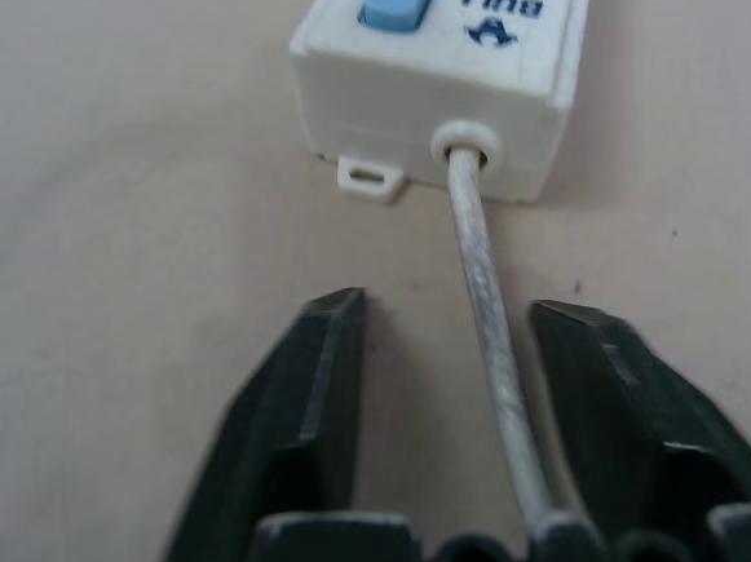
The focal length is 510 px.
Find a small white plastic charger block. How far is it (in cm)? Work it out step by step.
Position in the image: (460, 57)
Endpoints: (297, 78), (575, 78)
Span in pixels = 575 - 297 = 278 px
Physical span ≈ 6.1 cm
Distance = focal length * physical span / span in pixels = 510 * 6.1 / 278 = 11.2 cm
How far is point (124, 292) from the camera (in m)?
0.113
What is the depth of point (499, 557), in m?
0.061
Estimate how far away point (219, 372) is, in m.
0.105
